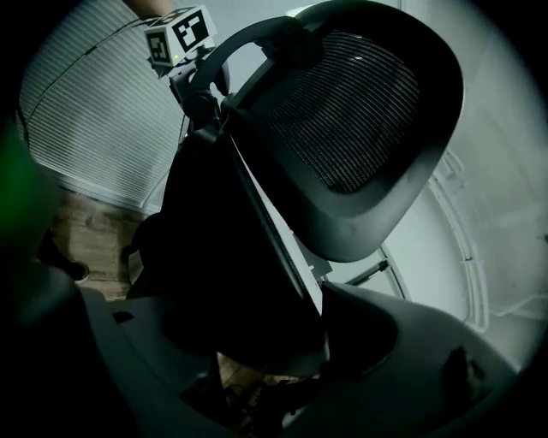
depth of the point at (173, 132) ... 51.7cm.
the point at (395, 233) depth ... 135.4cm.
measured depth of the point at (157, 182) ... 70.2cm.
depth of the point at (312, 267) ... 161.1cm.
the point at (174, 150) observed depth ... 60.5cm.
